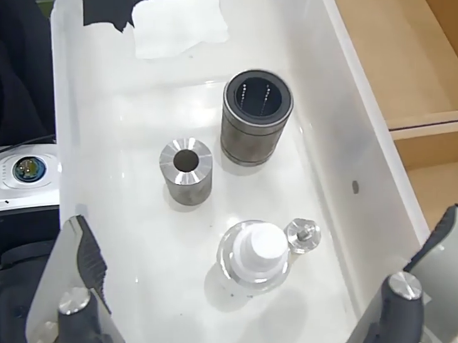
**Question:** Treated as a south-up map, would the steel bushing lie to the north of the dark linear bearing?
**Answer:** Yes.

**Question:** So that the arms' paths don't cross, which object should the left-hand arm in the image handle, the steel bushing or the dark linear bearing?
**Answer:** The steel bushing.

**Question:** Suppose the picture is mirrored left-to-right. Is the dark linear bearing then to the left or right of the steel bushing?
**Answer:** Left.

